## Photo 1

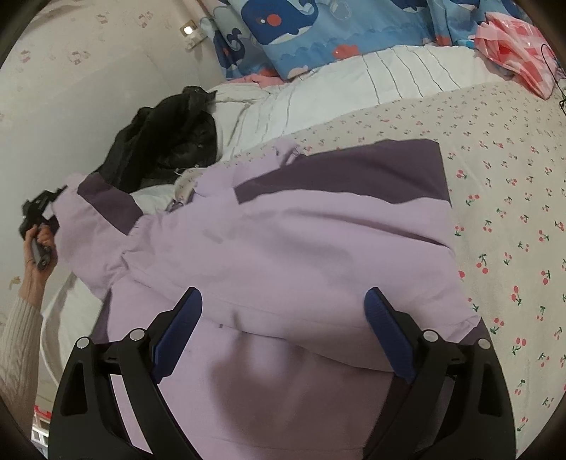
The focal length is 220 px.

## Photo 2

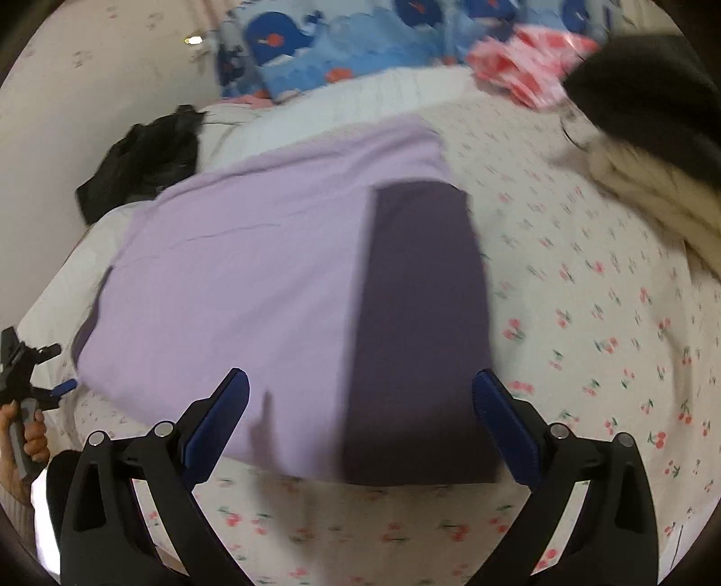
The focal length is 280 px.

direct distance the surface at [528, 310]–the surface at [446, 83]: 64.5 cm
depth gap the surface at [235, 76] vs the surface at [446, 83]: 25.7 cm
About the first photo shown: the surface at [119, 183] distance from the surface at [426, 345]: 71.2 cm
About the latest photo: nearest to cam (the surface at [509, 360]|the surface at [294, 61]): the surface at [509, 360]
